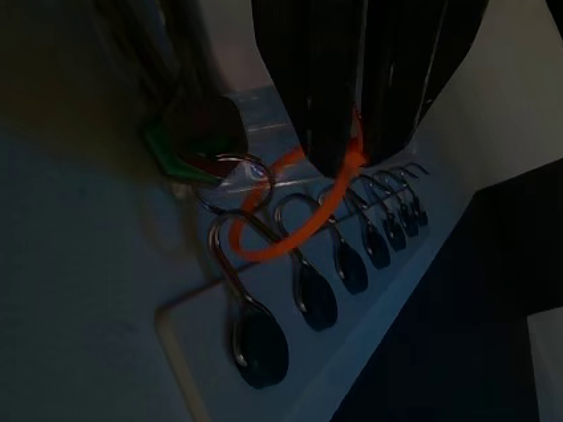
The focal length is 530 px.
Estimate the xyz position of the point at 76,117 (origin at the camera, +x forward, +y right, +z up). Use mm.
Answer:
(110, -42, 19)

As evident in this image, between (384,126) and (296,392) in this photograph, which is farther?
(296,392)

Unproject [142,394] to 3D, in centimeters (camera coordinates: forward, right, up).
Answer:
(10.1, -2.7, -3.6)

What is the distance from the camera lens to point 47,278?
94mm

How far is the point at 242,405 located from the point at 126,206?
53 millimetres

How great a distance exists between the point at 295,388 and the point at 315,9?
0.348ft

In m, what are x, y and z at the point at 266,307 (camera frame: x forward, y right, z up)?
(0.146, -0.004, -0.027)

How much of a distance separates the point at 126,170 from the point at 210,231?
0.093ft

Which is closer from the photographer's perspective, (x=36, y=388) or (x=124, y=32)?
(x=36, y=388)

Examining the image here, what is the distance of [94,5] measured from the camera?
12.1 cm

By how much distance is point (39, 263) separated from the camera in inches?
3.67

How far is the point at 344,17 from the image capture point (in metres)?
0.074

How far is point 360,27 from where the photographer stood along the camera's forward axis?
75 millimetres

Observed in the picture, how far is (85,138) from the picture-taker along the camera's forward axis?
111 mm

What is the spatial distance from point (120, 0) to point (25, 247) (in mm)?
64

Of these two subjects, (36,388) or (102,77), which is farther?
(102,77)

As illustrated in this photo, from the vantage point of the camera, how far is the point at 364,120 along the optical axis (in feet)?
0.290

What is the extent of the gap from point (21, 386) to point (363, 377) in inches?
5.76

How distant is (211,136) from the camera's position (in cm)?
11.6

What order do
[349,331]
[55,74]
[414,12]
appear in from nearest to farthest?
[414,12] < [55,74] < [349,331]

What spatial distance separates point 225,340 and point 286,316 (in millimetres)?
33

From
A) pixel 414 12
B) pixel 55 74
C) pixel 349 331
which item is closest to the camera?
pixel 414 12

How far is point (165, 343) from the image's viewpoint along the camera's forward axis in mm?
110
